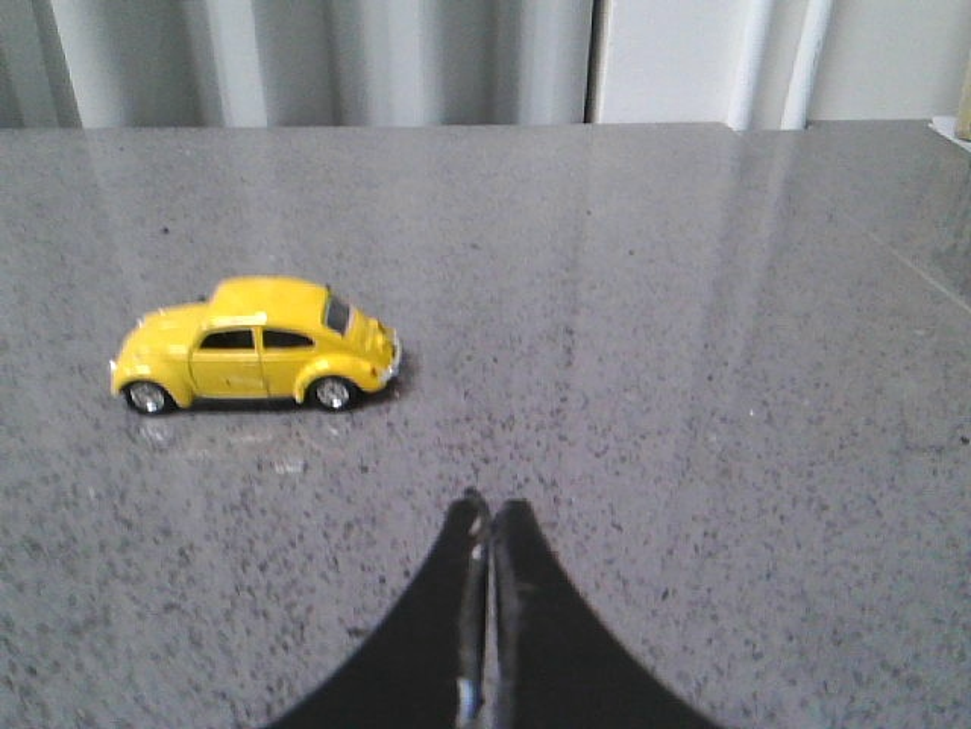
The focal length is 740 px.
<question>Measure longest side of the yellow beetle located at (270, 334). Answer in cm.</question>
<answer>I'd put the yellow beetle located at (270, 334) at 10.6 cm.</answer>
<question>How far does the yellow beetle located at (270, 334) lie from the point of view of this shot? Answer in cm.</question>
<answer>Close to 27.9 cm.</answer>
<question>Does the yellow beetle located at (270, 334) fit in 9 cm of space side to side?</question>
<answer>yes</answer>
